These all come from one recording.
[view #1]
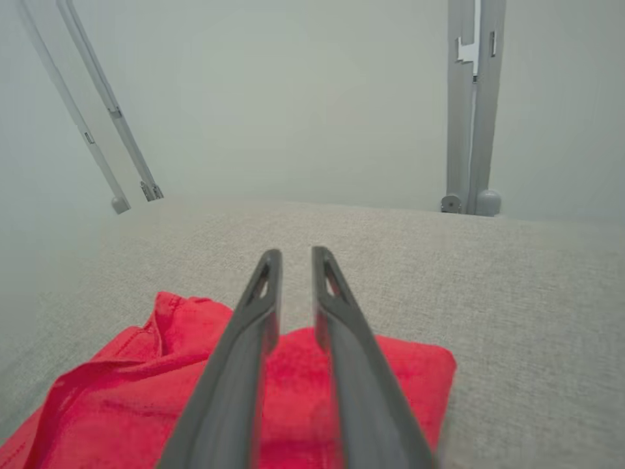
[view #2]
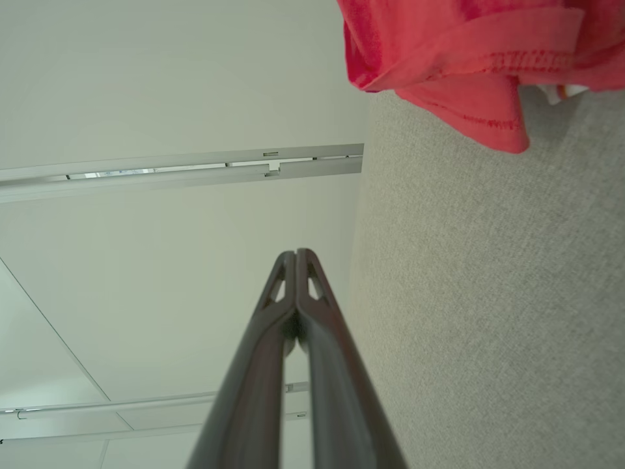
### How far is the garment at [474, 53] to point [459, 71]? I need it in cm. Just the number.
1.0

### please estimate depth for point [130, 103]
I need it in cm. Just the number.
63.1

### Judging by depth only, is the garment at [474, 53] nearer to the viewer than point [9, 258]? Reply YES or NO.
YES

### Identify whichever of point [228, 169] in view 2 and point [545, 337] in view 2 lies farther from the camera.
point [228, 169] in view 2

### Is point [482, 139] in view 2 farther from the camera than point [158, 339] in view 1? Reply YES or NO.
NO

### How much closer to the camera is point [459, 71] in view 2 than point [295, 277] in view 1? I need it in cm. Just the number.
17.9

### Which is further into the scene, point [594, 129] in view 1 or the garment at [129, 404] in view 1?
point [594, 129] in view 1

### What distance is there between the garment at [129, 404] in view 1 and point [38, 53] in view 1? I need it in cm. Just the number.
107.4

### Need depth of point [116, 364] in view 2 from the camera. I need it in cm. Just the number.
111.4

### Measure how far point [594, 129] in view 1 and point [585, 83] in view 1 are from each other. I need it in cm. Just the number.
7.0

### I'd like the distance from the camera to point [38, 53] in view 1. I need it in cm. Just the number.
79.2

